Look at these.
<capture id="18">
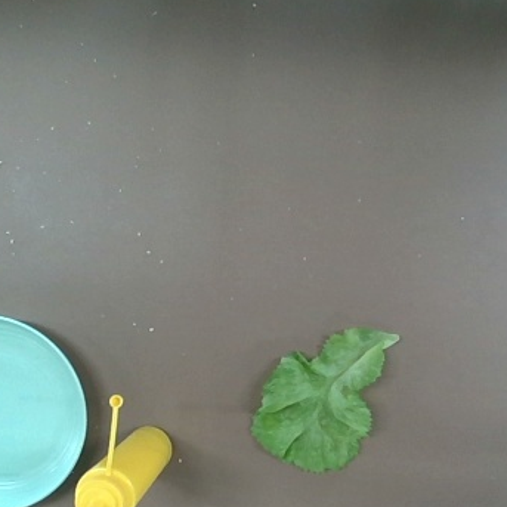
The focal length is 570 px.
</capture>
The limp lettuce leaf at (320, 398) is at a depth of 57.1cm.
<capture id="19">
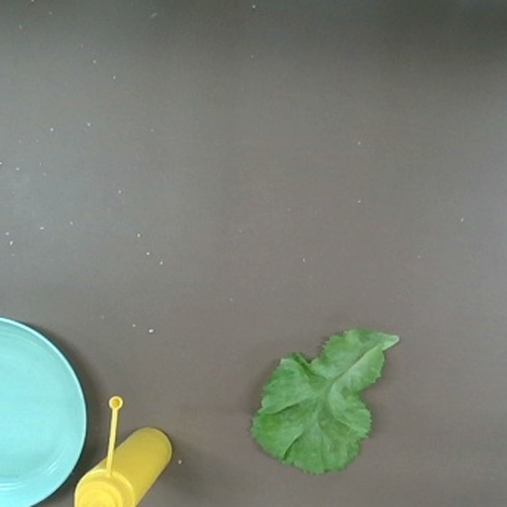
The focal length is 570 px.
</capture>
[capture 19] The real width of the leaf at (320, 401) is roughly 10.3cm.
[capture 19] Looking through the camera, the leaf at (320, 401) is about 57.1cm away.
